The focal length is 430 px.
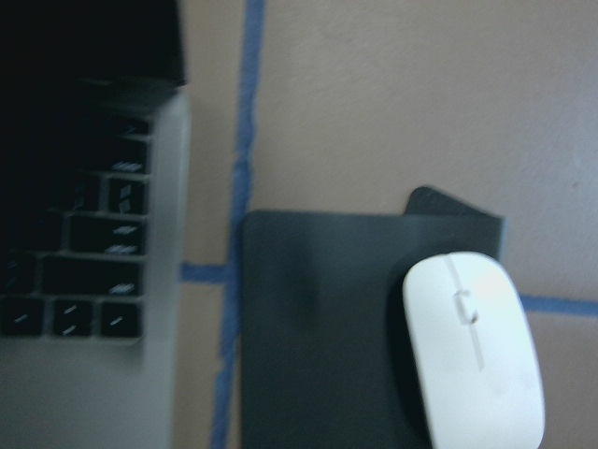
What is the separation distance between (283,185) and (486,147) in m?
0.12

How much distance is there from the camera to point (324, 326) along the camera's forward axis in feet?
0.72

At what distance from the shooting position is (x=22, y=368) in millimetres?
187

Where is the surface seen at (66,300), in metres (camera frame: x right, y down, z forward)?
(-0.101, 0.032, 0.189)

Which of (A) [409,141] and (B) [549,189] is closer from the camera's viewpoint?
(A) [409,141]

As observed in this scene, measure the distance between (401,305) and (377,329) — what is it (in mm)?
19

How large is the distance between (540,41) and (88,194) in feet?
0.88

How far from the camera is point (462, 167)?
9.65 inches

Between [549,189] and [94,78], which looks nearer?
[94,78]

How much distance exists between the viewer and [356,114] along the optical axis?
23.1 centimetres

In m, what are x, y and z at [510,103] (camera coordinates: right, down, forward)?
(0.124, -0.073, 0.255)

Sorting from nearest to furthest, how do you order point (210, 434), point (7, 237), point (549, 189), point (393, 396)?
1. point (7, 237)
2. point (210, 434)
3. point (393, 396)
4. point (549, 189)

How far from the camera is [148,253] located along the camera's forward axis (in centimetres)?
19.9

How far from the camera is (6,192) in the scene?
18.5 cm

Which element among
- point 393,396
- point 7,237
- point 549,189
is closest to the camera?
point 7,237

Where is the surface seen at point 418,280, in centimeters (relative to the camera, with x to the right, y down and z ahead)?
(6.2, 2.8, 22.6)

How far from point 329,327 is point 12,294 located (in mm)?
144

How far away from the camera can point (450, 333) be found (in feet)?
0.73

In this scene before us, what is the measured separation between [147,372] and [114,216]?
72 millimetres

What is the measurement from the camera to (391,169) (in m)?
0.23

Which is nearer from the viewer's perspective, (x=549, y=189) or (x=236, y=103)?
(x=236, y=103)

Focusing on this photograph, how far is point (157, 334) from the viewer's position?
198mm

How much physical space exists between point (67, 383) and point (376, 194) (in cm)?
17.2
